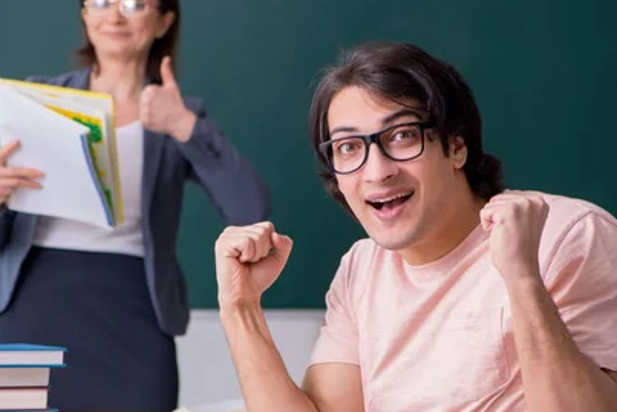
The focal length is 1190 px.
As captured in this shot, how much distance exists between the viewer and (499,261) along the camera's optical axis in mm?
1507

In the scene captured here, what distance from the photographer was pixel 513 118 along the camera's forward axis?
402 centimetres

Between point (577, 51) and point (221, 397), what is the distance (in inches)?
65.8

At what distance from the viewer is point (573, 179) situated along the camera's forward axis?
13.2 feet

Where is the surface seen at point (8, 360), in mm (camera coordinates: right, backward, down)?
(-556, -2177, 286)

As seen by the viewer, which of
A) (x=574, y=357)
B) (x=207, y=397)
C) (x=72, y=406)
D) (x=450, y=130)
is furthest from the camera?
(x=207, y=397)

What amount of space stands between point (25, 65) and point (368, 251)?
2329mm

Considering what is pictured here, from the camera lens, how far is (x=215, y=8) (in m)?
3.99

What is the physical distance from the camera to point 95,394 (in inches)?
113

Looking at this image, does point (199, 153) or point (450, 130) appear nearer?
point (450, 130)

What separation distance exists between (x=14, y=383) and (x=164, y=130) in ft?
2.78

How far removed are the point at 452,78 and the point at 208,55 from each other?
89.7 inches

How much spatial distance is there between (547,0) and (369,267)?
7.90 feet

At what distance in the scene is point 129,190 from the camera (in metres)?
2.92

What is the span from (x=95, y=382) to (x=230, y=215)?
0.53 metres

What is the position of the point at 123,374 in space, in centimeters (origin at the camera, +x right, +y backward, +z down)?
(-45, -288, 41)

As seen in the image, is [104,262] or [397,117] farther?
[104,262]

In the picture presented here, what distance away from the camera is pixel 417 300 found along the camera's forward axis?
5.77 ft

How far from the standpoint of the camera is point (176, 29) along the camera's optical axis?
10.0 feet

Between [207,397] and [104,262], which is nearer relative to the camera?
[104,262]

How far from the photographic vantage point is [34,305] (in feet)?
9.33

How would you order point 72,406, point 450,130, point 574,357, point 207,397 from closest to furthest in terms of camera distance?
point 574,357 → point 450,130 → point 72,406 → point 207,397

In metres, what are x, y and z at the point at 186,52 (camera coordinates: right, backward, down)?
(-0.41, -3.98, -0.51)
